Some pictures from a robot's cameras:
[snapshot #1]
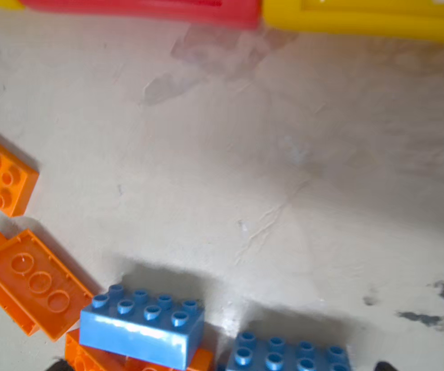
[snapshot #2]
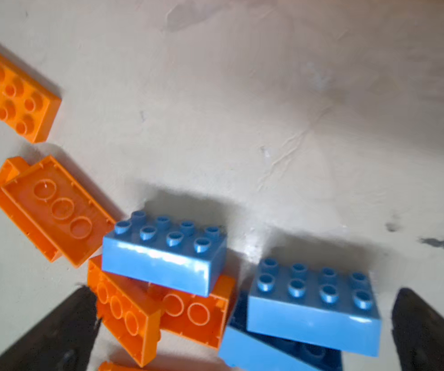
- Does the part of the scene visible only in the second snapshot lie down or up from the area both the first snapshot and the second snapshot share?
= down
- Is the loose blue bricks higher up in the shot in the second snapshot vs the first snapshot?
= yes
